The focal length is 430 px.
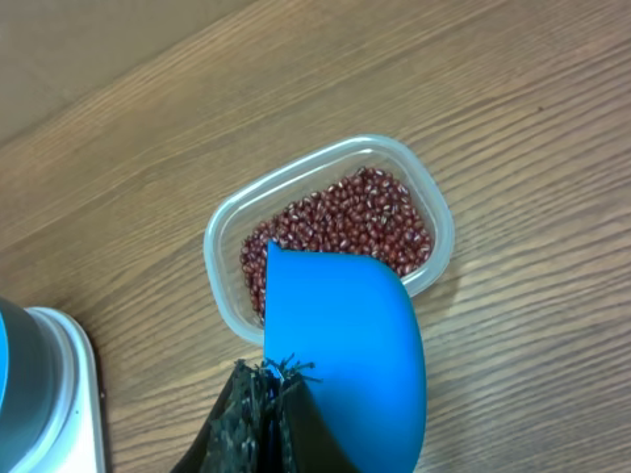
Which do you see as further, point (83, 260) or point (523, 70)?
point (83, 260)

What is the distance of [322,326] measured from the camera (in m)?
0.11

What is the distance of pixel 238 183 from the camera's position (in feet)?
1.31

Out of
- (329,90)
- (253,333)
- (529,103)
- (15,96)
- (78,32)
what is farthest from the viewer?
(15,96)

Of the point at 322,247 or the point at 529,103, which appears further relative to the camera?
the point at 529,103

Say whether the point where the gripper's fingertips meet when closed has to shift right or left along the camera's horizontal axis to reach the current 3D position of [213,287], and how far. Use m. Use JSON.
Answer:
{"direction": "left", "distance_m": 0.061}

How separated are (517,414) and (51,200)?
0.48 metres

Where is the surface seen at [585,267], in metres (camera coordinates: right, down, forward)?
(0.180, 0.021, 0.302)

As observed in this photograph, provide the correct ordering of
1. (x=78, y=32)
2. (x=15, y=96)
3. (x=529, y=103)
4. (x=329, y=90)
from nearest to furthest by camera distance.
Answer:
1. (x=529, y=103)
2. (x=329, y=90)
3. (x=78, y=32)
4. (x=15, y=96)

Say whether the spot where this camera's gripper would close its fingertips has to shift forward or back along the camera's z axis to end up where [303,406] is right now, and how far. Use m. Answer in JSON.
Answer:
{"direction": "back", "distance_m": 0.022}

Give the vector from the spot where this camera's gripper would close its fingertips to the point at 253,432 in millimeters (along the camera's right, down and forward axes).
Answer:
(-1, -5, -31)

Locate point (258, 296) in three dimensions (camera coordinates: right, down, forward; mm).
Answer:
(-43, 44, 313)

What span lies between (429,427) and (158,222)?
292 millimetres

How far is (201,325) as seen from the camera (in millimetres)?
357

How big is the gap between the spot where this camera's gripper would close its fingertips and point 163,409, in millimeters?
291

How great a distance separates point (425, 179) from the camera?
0.905 ft

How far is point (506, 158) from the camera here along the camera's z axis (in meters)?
0.34

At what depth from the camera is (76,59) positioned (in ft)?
1.52

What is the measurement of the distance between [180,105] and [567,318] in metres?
0.40

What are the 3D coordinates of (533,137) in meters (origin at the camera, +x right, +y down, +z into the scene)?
(0.167, -0.077, 0.343)

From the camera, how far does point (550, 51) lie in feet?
1.20

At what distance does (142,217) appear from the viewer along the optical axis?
41.3cm

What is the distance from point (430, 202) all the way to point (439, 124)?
125mm

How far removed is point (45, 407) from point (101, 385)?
56 mm

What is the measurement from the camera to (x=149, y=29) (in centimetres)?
46.7

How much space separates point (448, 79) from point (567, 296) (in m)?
0.20
